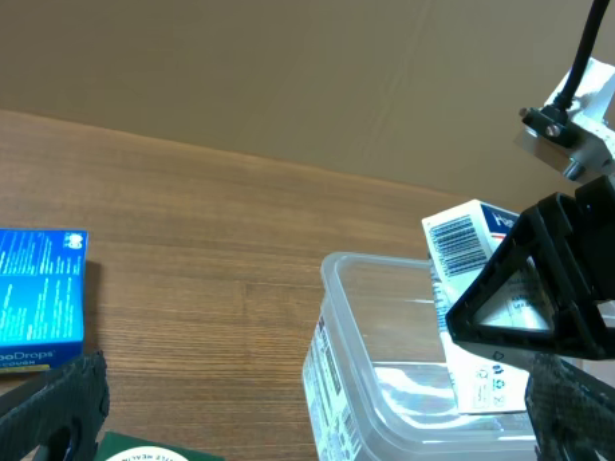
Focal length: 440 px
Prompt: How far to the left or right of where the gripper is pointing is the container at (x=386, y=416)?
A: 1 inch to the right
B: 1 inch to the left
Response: A

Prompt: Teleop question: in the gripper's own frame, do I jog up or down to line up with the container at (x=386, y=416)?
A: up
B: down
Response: B

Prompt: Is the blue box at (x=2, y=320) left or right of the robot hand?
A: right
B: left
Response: B

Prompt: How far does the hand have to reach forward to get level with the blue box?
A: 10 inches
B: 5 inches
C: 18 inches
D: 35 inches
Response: B

